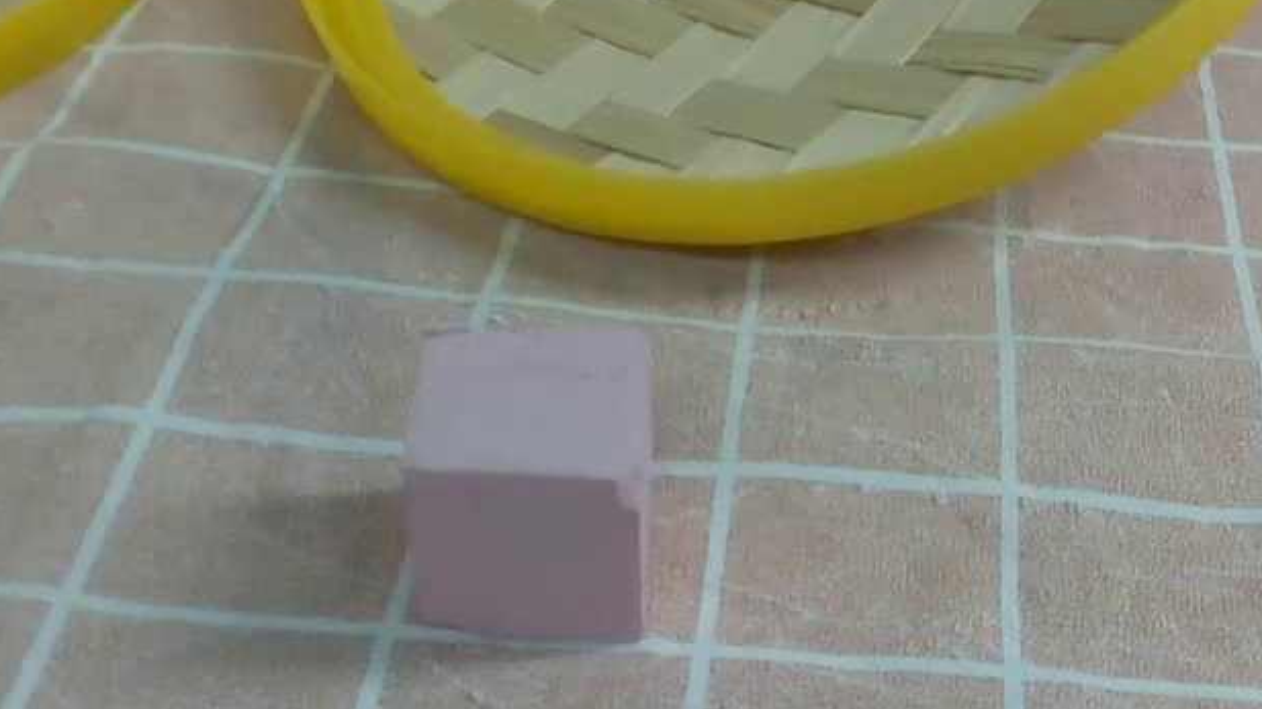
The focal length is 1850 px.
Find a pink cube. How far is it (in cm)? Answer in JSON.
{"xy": [530, 409], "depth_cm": 27.2}
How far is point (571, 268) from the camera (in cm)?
35.5
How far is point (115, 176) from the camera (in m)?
0.368
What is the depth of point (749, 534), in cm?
30.5
